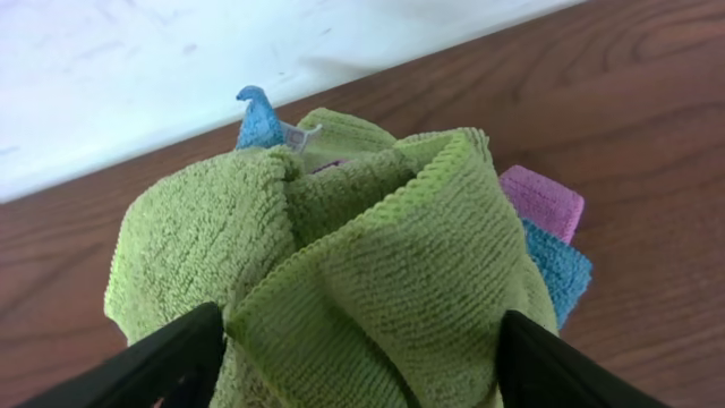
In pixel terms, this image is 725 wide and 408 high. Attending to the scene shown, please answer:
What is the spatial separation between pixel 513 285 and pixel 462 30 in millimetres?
244

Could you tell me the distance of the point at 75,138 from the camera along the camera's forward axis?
295 mm

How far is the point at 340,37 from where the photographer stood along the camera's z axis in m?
0.27

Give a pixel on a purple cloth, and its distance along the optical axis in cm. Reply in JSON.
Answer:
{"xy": [542, 203], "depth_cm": 18.6}

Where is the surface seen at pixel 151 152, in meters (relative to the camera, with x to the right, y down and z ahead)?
(-0.170, -0.041, 0.299)

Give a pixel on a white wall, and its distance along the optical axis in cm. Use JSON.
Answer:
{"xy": [135, 68], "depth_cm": 25.8}

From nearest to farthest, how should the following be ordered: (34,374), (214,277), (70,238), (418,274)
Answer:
1. (418,274)
2. (214,277)
3. (34,374)
4. (70,238)

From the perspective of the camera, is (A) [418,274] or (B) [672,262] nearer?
(A) [418,274]

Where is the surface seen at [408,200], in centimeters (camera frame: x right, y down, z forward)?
(1.1, -0.1, 8.3)

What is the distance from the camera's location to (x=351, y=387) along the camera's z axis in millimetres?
87

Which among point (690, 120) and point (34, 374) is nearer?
point (690, 120)

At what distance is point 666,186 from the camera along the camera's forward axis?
21.6 cm

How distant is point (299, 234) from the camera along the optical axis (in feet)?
0.35

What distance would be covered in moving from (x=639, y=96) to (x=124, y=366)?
300mm

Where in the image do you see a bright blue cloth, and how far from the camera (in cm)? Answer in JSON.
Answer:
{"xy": [557, 270], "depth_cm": 13.1}

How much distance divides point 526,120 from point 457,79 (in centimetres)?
5.7

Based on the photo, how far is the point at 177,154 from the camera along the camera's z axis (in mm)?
293

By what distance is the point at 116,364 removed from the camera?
6.3cm

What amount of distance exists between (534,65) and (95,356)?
36.4 centimetres

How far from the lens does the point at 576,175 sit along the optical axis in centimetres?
22.9
